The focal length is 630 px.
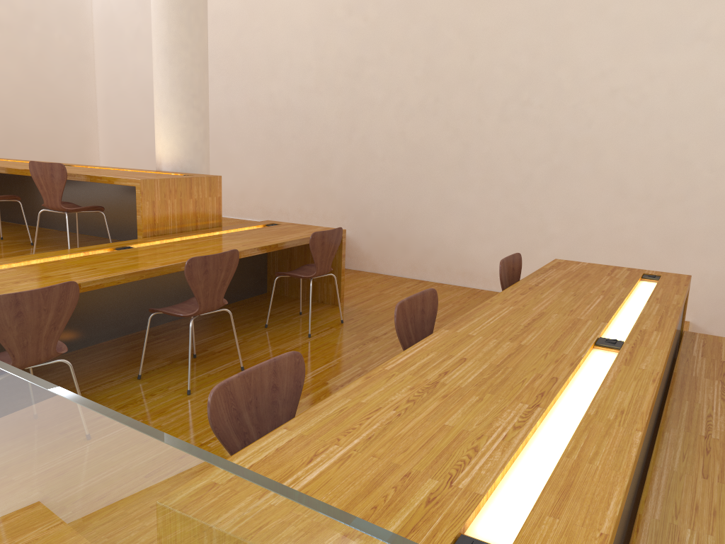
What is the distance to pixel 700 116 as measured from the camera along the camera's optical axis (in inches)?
182

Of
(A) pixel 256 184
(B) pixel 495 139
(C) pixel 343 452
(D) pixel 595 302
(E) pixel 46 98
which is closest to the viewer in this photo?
(C) pixel 343 452

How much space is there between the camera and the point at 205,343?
3.94 meters

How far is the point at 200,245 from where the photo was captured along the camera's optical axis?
12.8ft

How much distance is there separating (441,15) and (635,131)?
6.31ft

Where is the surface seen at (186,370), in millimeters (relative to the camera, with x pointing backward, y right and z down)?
(-3483, -976, 544)

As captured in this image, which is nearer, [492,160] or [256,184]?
[492,160]

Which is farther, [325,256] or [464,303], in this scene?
[464,303]

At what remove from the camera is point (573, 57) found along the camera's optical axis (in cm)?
498

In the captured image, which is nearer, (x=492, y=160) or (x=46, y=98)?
(x=492, y=160)

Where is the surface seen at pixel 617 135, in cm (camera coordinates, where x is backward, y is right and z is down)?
(-492, 200, -107)

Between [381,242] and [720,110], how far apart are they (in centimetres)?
300

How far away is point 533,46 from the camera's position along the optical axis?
16.8ft

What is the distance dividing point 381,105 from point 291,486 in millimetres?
5051

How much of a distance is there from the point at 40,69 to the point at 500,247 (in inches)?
218

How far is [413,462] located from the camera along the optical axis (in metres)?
1.36

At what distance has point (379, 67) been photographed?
5.84 meters

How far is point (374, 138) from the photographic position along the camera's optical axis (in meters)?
5.98

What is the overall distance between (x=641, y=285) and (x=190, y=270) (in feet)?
7.65

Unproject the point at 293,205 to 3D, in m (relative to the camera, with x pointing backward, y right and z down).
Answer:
(-6.58, -0.72, -0.70)

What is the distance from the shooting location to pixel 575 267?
12.0 ft

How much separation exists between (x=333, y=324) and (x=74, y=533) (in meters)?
3.17

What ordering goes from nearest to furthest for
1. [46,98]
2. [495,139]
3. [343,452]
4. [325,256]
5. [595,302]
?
[343,452] → [595,302] → [325,256] → [495,139] → [46,98]
